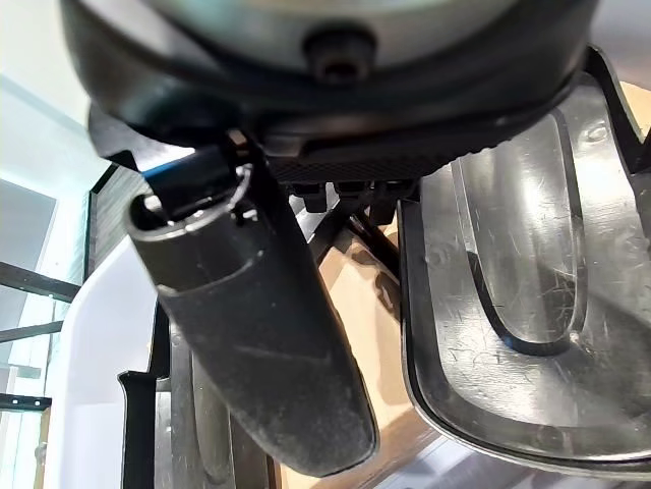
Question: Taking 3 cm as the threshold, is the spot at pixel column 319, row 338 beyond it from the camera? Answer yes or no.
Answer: yes

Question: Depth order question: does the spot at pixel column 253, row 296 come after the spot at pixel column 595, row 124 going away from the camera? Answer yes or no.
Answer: no

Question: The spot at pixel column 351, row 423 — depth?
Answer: approx. 7.8 cm

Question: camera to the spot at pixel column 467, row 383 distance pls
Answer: approx. 13.4 cm

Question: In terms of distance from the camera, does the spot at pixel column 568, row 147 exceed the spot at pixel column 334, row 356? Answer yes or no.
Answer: yes

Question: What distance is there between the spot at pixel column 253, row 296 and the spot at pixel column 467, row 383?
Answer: approx. 11.7 cm

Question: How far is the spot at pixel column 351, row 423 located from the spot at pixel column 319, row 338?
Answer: approx. 2.7 cm

